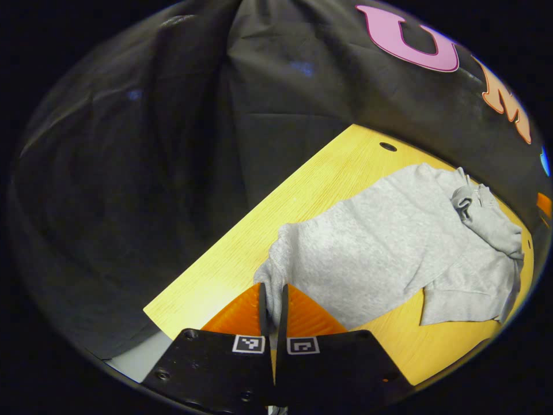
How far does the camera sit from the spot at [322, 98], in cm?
~47.2 cm
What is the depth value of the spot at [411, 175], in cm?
~28.5 cm
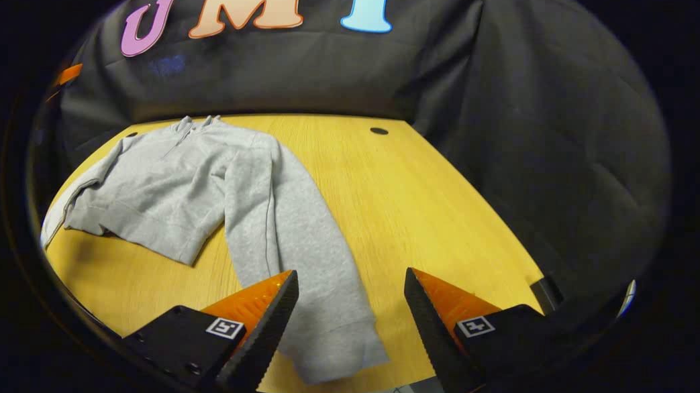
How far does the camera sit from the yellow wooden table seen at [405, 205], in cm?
~33.7 cm
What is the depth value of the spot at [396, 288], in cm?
~21.9 cm
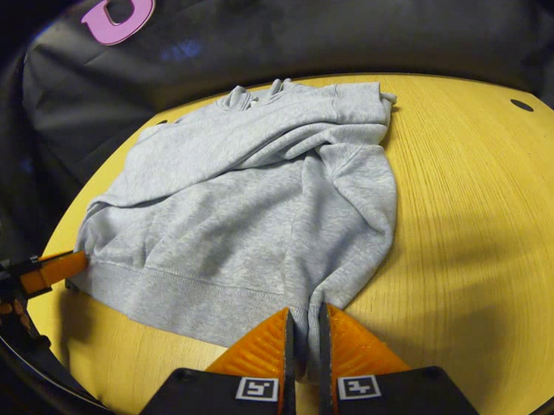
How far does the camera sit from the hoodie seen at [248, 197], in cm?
~20.5 cm
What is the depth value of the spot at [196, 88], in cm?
~55.4 cm
